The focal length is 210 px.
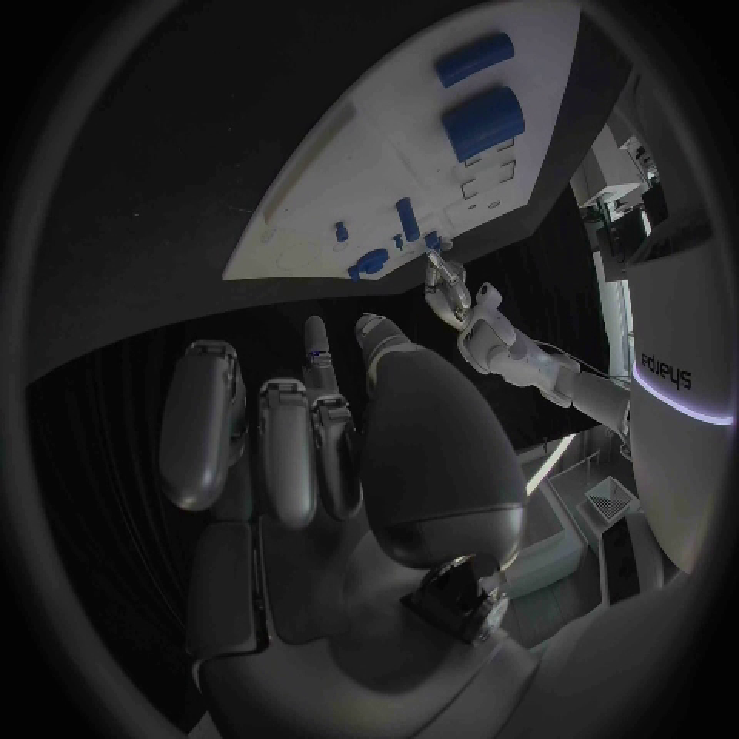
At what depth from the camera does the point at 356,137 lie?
0.10m

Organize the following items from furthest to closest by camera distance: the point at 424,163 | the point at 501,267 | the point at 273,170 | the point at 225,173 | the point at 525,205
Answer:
the point at 501,267, the point at 525,205, the point at 424,163, the point at 273,170, the point at 225,173

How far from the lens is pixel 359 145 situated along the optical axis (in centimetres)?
11.0

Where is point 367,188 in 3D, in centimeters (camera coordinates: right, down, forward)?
(0.2, -12.9, 15.8)

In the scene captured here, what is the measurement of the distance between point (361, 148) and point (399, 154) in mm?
50

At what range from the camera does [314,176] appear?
12.3cm

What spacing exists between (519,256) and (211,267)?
1.52 metres

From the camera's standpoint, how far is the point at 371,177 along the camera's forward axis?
0.480 feet

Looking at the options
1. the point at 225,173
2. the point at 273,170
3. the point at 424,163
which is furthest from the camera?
the point at 424,163

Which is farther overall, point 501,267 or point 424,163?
point 501,267

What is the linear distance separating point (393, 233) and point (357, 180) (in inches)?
5.93

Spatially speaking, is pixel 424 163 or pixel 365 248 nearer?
pixel 424 163

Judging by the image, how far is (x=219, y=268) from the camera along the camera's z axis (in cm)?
19.6

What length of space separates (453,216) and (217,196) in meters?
0.32

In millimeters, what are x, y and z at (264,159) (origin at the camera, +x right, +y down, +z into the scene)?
(-73, -122, 110)

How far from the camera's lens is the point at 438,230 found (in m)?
0.32

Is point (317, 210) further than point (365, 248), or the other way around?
point (365, 248)

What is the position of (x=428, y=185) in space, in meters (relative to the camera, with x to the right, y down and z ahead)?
(0.074, -0.170, 0.197)

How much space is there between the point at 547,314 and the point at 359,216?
4.876ft

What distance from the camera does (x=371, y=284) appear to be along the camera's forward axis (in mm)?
534

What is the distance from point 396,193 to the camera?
0.18 m

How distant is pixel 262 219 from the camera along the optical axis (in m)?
0.16

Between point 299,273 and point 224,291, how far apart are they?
116 millimetres
